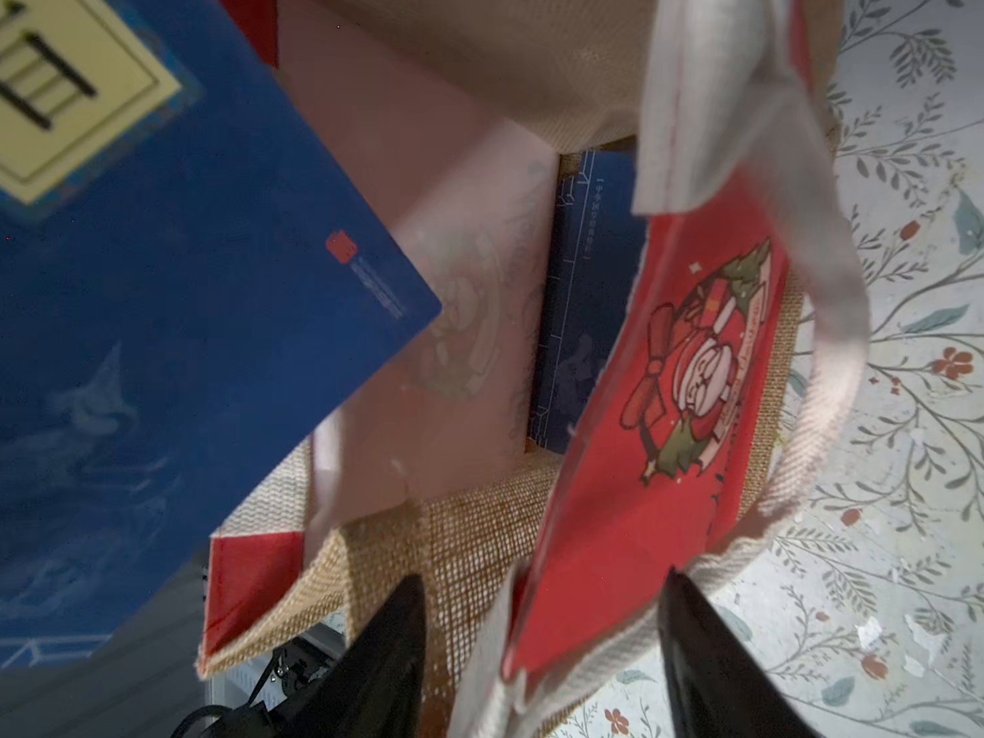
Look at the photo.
### The blue book at 177,286: lateral and vertical shift needed to align the TCP? Answer in a sentence.
Jog 85 mm left and 54 mm up.

### Relative to the claw's center line in the wrist camera, how far up or down is the yellow label at 48,79? Answer in a sentence.
It's 92 mm up.

### For the yellow label at 48,79, what's the left/right correction for the gripper? Answer in a sentence.
It's 89 mm left.

### From where this photo was taken, how far away is the blue book at 177,286? Answer in a sentence.
I'd estimate 101 mm.

